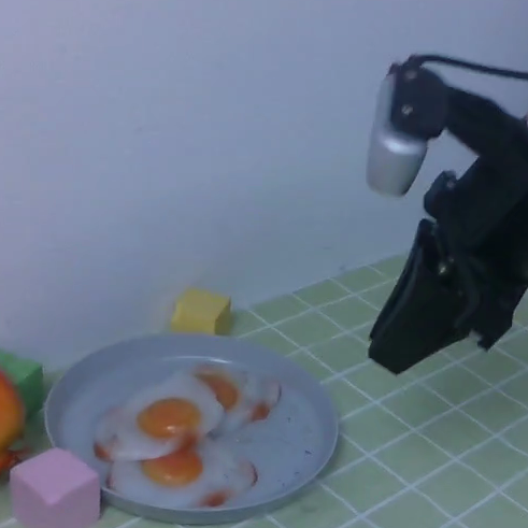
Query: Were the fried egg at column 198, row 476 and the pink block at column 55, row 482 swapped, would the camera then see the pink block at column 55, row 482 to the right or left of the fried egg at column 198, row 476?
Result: right
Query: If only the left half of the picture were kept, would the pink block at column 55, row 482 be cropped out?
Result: no
